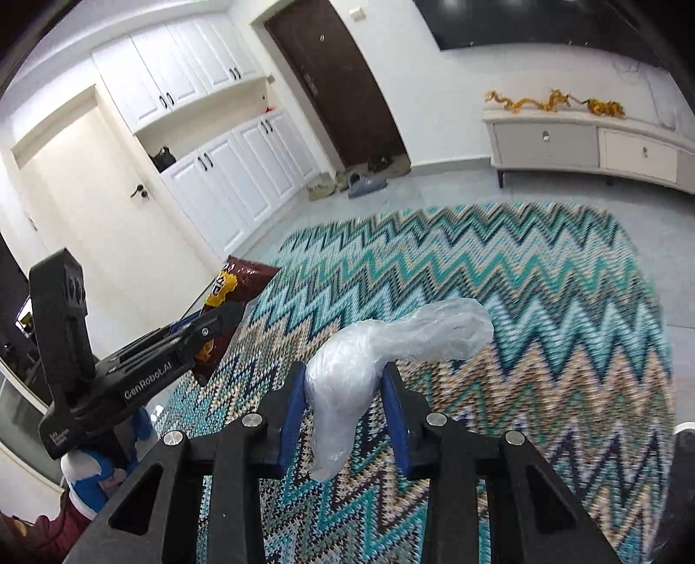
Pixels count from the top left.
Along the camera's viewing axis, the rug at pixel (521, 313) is 195 mm out.
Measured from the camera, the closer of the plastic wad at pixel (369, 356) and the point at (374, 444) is the plastic wad at pixel (369, 356).
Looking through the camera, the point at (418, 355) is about 118 mm away.
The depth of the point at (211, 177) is 1644 mm.
